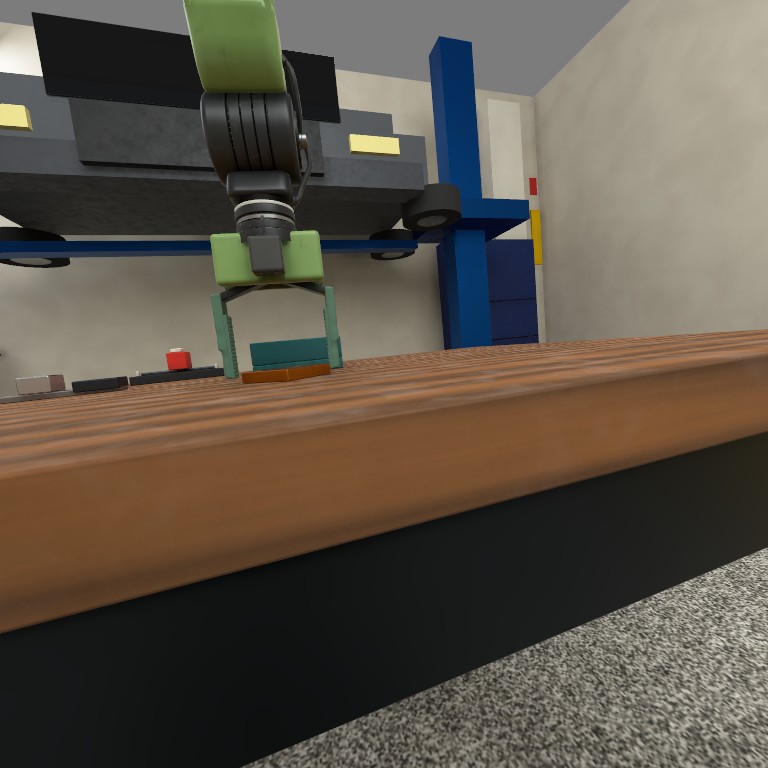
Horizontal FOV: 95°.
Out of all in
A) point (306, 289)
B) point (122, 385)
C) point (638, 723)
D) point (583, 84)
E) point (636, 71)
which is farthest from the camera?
point (583, 84)

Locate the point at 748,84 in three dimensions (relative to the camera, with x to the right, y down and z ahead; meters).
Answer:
(2.122, -1.743, 2.049)

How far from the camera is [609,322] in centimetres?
306.6

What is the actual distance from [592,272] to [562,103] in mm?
1597

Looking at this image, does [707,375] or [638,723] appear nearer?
[707,375]

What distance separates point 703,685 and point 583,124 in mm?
3848

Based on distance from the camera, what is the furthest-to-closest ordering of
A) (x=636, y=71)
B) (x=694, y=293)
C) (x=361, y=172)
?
(x=636, y=71) > (x=694, y=293) > (x=361, y=172)

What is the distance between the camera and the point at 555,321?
363.7 cm

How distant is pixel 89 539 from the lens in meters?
0.11

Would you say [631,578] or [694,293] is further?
[694,293]

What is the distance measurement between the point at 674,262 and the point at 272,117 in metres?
3.16

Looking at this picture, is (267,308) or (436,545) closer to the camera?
(436,545)

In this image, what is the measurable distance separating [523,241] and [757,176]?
158.2 cm

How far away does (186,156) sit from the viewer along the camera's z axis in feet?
5.05

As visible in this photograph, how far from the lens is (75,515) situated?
4.41 inches

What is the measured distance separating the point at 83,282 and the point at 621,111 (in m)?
4.25

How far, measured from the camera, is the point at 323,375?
432 millimetres

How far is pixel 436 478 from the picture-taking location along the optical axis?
0.494 ft

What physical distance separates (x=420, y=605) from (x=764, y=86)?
332.2cm

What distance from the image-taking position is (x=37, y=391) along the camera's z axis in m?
0.52

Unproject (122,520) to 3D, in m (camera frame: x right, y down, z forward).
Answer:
(-0.086, 0.045, 0.116)

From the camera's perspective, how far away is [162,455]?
118mm

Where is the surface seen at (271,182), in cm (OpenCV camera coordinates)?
(-11.6, -20.9, 36.4)
